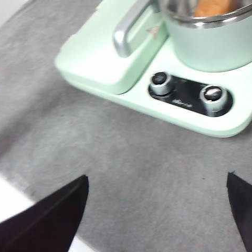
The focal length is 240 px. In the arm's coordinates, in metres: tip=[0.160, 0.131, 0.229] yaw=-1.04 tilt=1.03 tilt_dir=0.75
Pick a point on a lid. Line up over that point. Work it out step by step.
Lid: pixel (211, 18)
Going straight down, the gripper lands at: (215, 246)
Offset right in the image ≈ 0.045 m
Offset up in the image ≈ 0.219 m
Image right, in the arm's axes = (cos(yaw), sin(yaw)) = (cos(-1.04), sin(-1.04)) = (0.506, -0.862)
Image up, in the arm's axes = (-sin(yaw), cos(yaw)) = (0.862, 0.506)
Move = offset right × image right + offset up × image up = 0.045 × (0.506, -0.862) + 0.219 × (0.862, 0.506) = (0.212, 0.072) m
Target = tip + move = (0.160, 0.131) + (0.212, 0.072) = (0.372, 0.203) m
Length of the move = √(0.212² + 0.072²) = 0.224 m
Lined up to begin with (within 0.02 m)? 0.224 ≥ 0.02, so no
